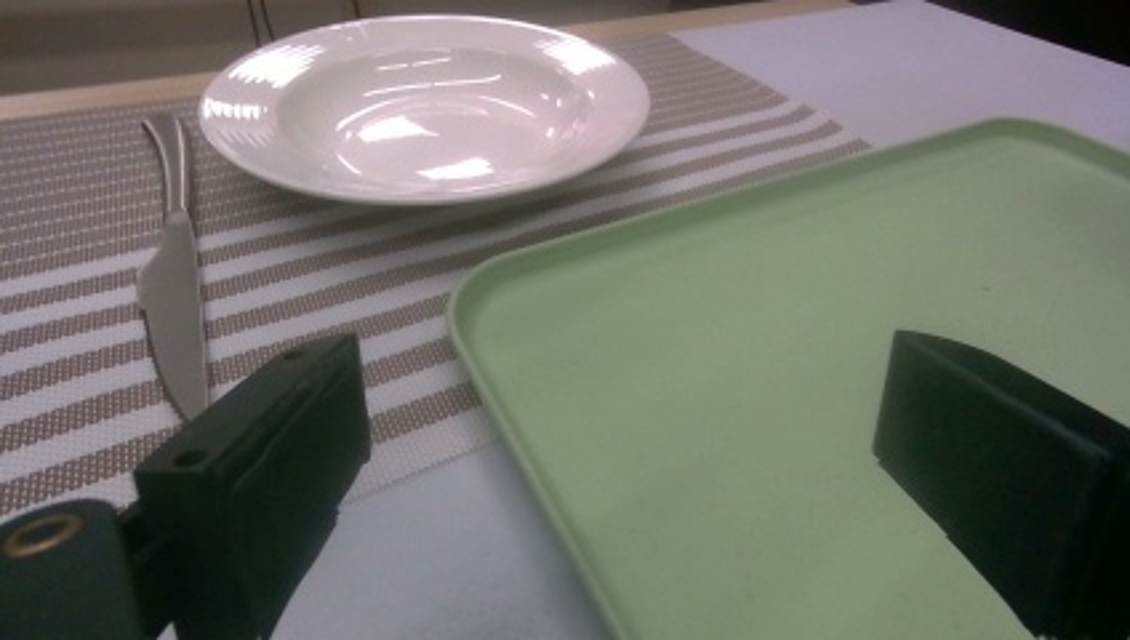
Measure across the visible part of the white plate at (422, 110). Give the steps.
Actual size ≈ 20.3 cm
Edges: (201, 110), (646, 110)
Size in pixels = 646 - 201 = 445 px
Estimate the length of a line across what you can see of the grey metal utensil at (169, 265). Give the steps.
Actual size ≈ 2.0 cm
Edges: (143, 268), (196, 263)
Size in pixels = sqrt((196 - 143)^2 + (268 - 263)^2) = 53 px
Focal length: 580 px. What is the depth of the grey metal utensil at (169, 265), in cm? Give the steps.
Depth = focal length * actual size / size in pixels = 580 * 2.0 / 53 = 21.9 cm
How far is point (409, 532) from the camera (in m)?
0.157
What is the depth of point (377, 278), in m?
0.229
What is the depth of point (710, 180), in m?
0.295
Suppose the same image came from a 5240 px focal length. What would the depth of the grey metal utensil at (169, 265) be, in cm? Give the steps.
Depth = focal length * actual size / size in pixels = 5240 * 2.0 / 53 = 197.7 cm
